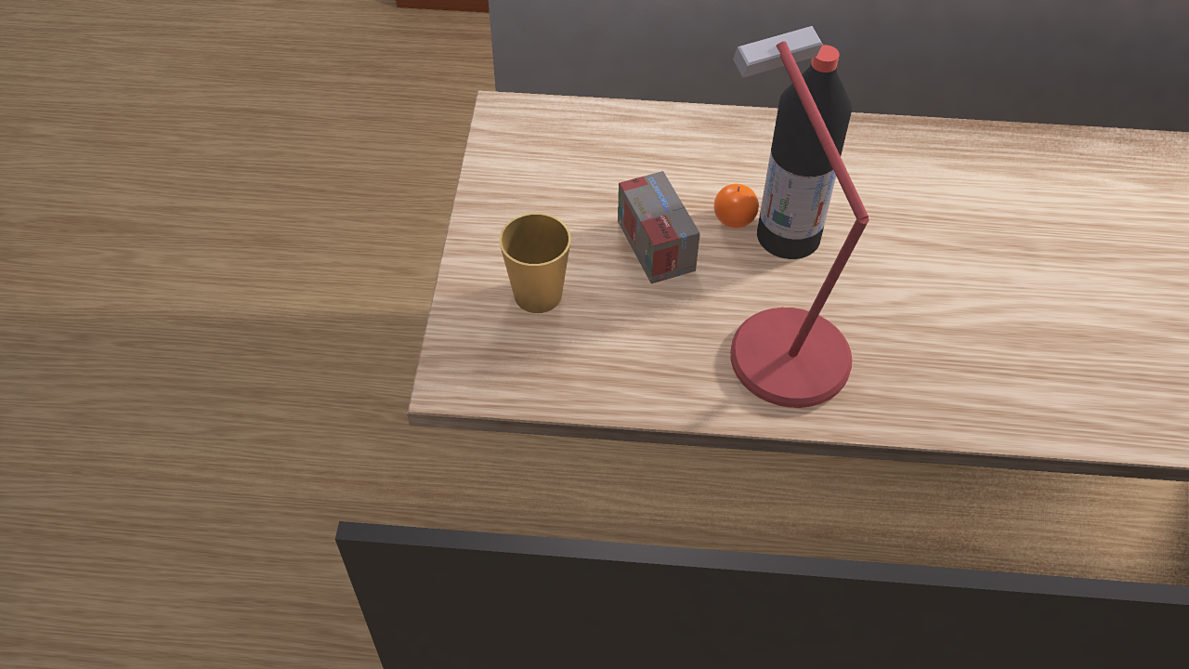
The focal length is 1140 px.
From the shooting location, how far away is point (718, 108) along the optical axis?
172.9 centimetres

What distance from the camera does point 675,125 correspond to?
1704 millimetres

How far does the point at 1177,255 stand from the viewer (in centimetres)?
155.0

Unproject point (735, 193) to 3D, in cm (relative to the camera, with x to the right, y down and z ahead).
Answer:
(19.0, -19.0, 153.9)

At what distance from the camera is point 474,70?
302.8 centimetres

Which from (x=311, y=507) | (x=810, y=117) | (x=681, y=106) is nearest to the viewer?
(x=810, y=117)

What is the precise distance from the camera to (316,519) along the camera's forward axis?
7.243 ft

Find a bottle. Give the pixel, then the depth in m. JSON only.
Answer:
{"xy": [803, 163], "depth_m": 1.404}

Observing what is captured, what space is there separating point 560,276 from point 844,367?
14.63 inches

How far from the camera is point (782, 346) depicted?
4.692 ft

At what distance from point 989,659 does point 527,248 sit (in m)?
0.73

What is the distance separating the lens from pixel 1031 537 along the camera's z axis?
2192 mm

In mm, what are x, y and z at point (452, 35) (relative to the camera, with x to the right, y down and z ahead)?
(-387, -817, 3116)

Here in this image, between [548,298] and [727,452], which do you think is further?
[727,452]

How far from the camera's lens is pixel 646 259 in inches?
59.06

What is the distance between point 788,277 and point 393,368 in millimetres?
1147

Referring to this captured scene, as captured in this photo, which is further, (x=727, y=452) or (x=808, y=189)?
(x=727, y=452)

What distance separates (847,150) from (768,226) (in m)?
0.24
